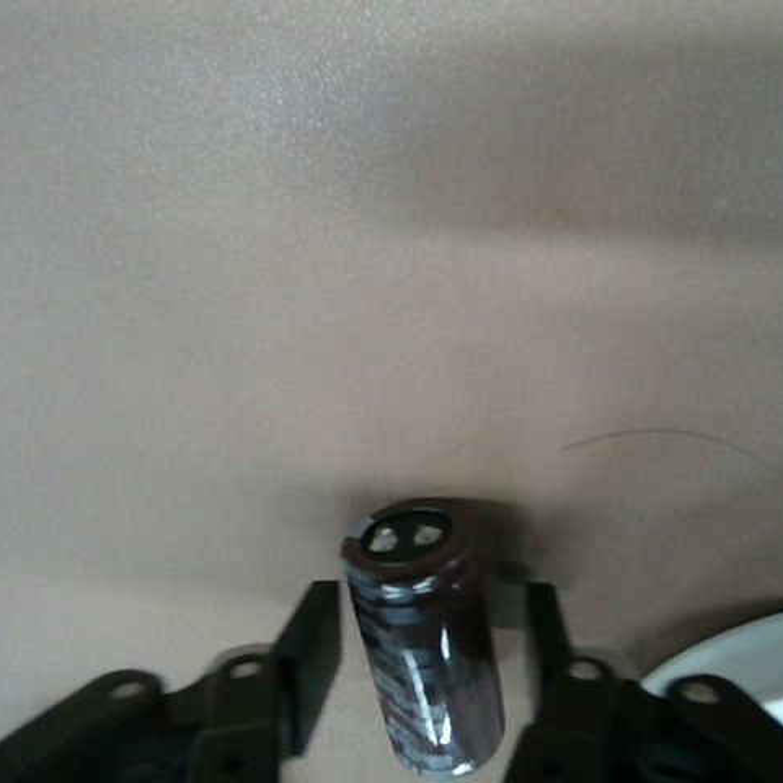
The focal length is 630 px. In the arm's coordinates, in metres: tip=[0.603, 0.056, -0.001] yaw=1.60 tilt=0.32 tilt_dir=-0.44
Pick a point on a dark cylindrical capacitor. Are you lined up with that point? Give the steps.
Dark cylindrical capacitor: at (423, 645)
Where the gripper would land: (430, 637)
Offset right in the picture ≈ 0.004 m
Offset up in the picture ≈ 0.018 m
Picture right, in the arm's axes = (cos(yaw), sin(yaw)) = (cos(1.60), sin(1.60)) = (-0.029, 1.000)
Picture up, in the arm's axes = (-sin(yaw), cos(yaw)) = (-1.000, -0.029)
Move = offset right · picture right + offset up · picture up = 0.004 · (-0.029, 1.000) + 0.018 · (-1.000, -0.029) = (-0.018, 0.003) m
New position = tip + move = (0.603, 0.056) + (-0.018, 0.003) = (0.585, 0.059) m
Distance to move = √((-0.018)² + 0.003²) = 0.018 m
Lined up (within 0.02 m)? 0.018 < 0.02, so yes
